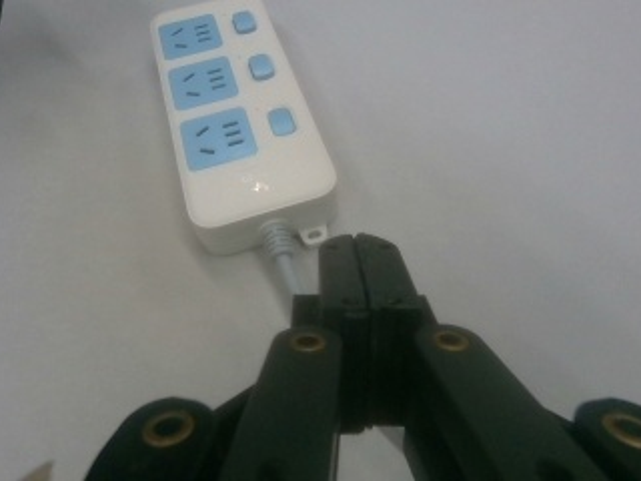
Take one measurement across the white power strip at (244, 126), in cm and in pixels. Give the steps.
Real size ≈ 6.9 cm
Edges: (174, 142), (309, 112)
Apparent size = √((309 − 174)² + (142 − 112)²) = 138 px
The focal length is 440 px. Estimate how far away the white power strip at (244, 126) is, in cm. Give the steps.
Distance = focal length × real size ÷ apparent size = 440 × 6.9 ÷ 138 = 22.0 cm
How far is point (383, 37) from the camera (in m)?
0.290
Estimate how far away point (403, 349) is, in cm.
8.0
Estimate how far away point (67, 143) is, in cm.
25.6
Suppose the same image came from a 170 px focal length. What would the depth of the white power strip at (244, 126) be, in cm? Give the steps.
Distance = focal length × real size ÷ apparent size = 170 × 6.9 ÷ 138 = 8.5 cm
